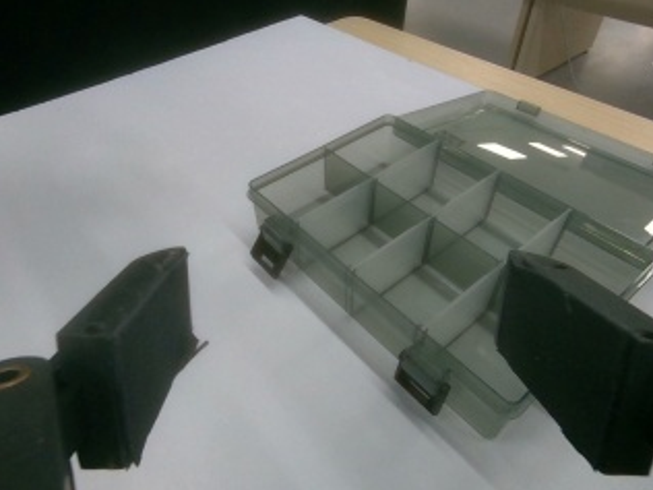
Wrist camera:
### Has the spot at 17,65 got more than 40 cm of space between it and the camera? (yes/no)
Yes

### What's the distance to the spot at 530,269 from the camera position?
8.9 cm

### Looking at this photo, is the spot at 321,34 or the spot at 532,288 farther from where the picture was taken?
The spot at 321,34

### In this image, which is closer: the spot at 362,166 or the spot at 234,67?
The spot at 362,166

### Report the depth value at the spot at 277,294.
27.5 cm

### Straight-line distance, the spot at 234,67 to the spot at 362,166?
24.9 cm

